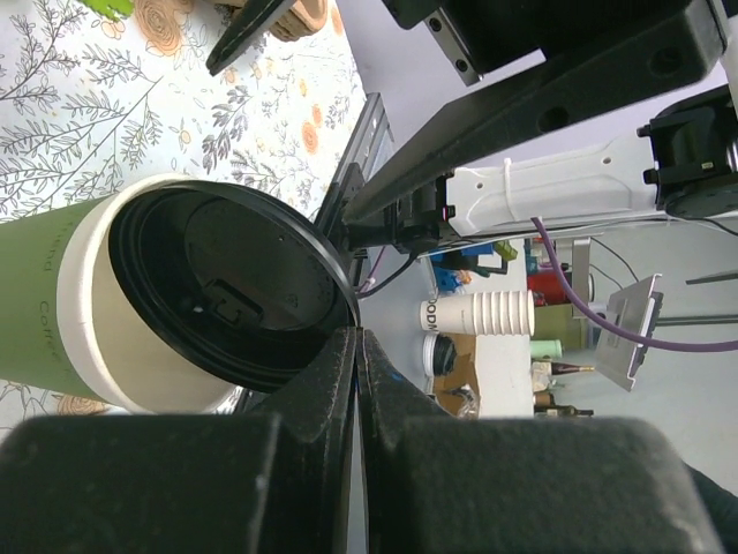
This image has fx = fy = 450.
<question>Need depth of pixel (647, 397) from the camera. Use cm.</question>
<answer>roughly 256.4 cm</answer>
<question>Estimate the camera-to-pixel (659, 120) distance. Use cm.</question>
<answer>roughly 40.0 cm</answer>
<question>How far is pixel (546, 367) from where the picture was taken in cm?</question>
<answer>roughly 266.8 cm</answer>
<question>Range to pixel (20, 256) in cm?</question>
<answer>roughly 14.1 cm</answer>
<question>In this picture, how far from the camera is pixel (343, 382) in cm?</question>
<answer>roughly 9.4 cm</answer>
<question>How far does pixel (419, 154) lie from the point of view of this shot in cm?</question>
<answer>roughly 16.4 cm</answer>
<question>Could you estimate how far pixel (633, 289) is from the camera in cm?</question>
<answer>roughly 81.3 cm</answer>
